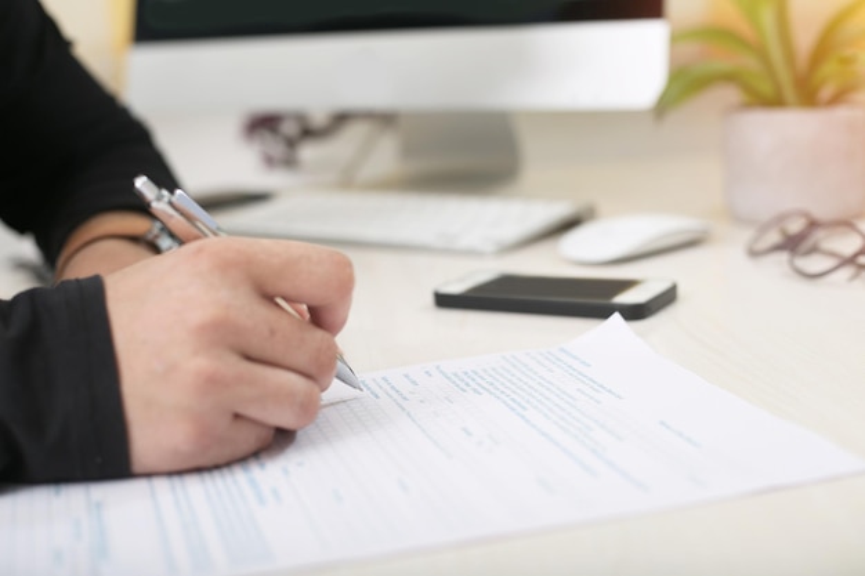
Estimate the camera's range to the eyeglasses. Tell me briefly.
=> Somewhere near 930 mm.
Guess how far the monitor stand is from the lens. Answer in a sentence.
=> It's about 1322 mm away.
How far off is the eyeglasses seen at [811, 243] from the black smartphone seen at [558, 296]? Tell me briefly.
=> roughly 188 mm
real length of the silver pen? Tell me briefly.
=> close to 143 mm
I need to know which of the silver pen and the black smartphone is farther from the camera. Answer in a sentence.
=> The black smartphone, it's more distant.
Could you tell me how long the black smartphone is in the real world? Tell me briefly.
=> About 131 mm, I think.
